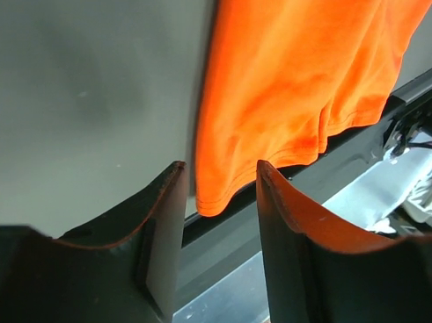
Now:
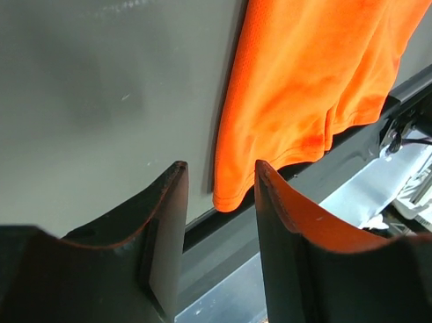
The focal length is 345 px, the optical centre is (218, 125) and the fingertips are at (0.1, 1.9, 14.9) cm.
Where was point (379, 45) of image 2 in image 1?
[376, 41]
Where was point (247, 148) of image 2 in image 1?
[231, 150]
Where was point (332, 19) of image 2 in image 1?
[321, 12]
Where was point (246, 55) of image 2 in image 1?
[222, 49]
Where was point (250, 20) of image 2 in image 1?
[224, 9]
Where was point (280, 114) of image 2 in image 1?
[266, 114]
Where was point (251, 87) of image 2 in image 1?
[229, 84]
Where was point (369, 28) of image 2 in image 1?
[362, 22]
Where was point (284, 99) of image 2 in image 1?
[270, 98]
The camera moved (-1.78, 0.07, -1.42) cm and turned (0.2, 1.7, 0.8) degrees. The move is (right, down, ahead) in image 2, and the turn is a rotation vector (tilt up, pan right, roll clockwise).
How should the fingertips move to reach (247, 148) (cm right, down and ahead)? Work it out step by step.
Same point in image 1: (231, 150)
Lens distortion: small
Corrected for the turn = (231, 150) rotated by (-0.2, -1.7, -0.8) degrees = (221, 151)
Disparity in x = 221 - 247 = -26 px
Pixels from centre = 221 - 218 = 3 px
Depth = (focal length * move right - pixels from centre * move ahead) / disparity = (345 * (-1.78) - 3 * (-1.42)) / (-26) = (-614.1 - (-4.26)) / (-26) = -609.84 / (-26) = 23.5 cm
Right of the camera = (x - centre x) * depth / focal length = (247 - 218) * 23.5 / 345 = 2.0 cm
Down from the camera = (y - centre y) * depth / focal length = (148 - 125) * 23.5 / 345 = 1.6 cm
Offset = (right, down, depth) - fingertips = (2.0, 1.6, 23.5) - (0.1, 1.9, 14.9) = (1.9, -0.3, 8.6) cm
Would closing now pinch that exact spot? no
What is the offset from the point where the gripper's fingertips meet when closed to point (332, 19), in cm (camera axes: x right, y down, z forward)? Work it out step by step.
Same point in image 1: (321, 12)
Lens distortion: small
Corrected for the turn = (321, 12) rotated by (-0.2, -1.7, -0.8) degrees = (308, 13)
Disparity in x = 308 - 332 = -24 px
Pixels from centre = 308 - 218 = 90 px
Depth = (focal length * move right - pixels from centre * move ahead) / disparity = (345 * (-1.78) - 90 * (-1.42)) / (-24) = (-614.1 - (-127.8)) / (-24) = -486.3 / (-24) = 20.3 cm
Right of the camera = (x - centre x) * depth / focal length = (332 - 218) * 20.3 / 345 = 6.7 cm
Down from the camera = (y - centre y) * depth / focal length = (19 - 125) * 20.3 / 345 = -6.2 cm
Offset = (right, down, depth) - fingertips = (6.7, -6.2, 20.3) - (0.1, 1.9, 14.9) = (6.6, -8.1, 5.4) cm
Would closing now pinch that exact spot? no
